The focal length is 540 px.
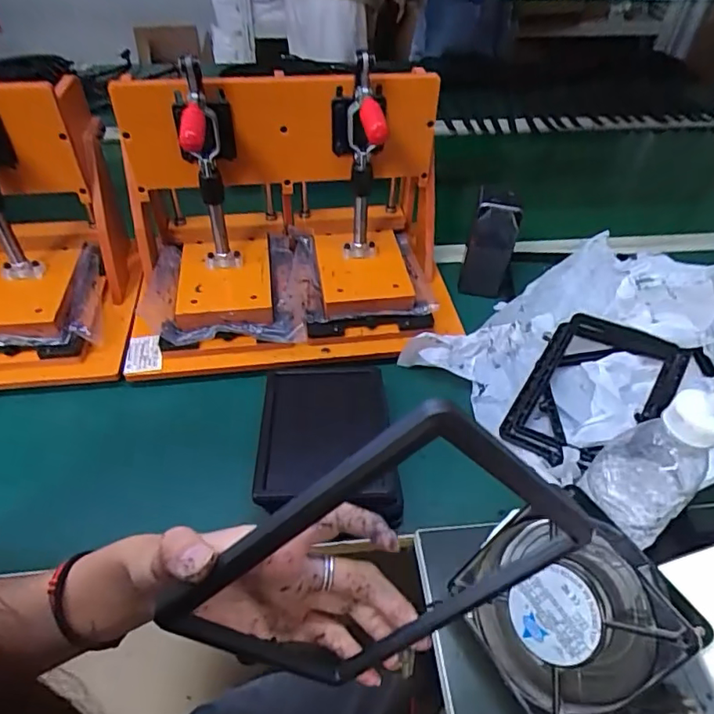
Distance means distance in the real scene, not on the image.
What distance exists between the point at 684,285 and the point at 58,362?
64.5 cm

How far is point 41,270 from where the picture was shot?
1.987 feet

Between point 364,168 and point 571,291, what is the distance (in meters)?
0.306

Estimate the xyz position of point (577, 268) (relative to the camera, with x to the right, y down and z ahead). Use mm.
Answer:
(280, -112, 683)

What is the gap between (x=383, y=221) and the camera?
2.356 ft

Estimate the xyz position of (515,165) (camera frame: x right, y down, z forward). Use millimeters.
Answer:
(345, -417, 1172)

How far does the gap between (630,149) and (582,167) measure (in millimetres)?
101

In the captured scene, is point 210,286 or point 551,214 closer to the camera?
point 210,286

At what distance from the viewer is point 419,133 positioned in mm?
616

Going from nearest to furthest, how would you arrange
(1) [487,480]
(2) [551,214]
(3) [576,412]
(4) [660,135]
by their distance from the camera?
(1) [487,480] → (3) [576,412] → (2) [551,214] → (4) [660,135]

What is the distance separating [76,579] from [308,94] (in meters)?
0.462

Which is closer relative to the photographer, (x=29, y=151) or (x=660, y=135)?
(x=29, y=151)

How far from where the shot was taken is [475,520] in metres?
0.468

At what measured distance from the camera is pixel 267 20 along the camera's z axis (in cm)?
240.3

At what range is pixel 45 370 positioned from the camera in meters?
0.560

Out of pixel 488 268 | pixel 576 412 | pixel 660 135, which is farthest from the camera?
pixel 660 135

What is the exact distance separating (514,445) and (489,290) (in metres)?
0.252

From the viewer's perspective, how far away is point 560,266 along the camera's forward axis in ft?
2.232

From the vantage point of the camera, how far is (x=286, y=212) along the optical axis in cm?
69.8

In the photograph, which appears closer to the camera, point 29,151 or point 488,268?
point 29,151

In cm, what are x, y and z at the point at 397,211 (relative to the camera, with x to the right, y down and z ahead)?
(5.4, -19.5, 72.3)

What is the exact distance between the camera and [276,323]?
601mm

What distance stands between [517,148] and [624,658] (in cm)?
101.3
